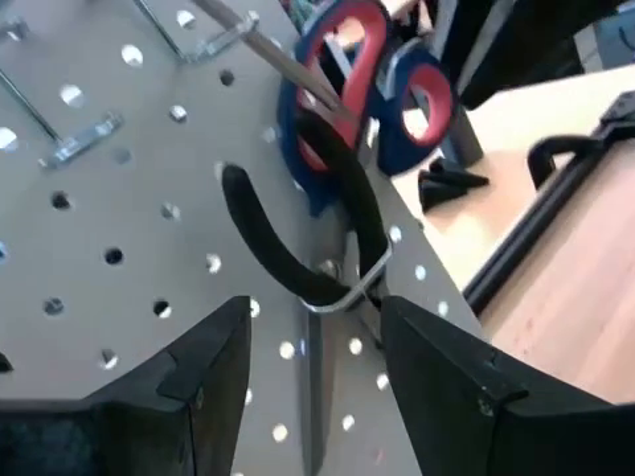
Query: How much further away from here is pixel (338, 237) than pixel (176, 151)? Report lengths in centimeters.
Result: Approx. 2.4 cm.
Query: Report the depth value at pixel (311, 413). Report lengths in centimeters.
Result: Approx. 19.2 cm.
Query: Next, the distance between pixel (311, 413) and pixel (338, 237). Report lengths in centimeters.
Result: Approx. 8.0 cm.
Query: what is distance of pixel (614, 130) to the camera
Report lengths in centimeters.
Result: Approx. 53.0 cm.
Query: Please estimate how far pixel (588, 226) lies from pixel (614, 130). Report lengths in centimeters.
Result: Approx. 15.6 cm.
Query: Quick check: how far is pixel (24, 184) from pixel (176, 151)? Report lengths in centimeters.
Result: Approx. 5.7 cm.
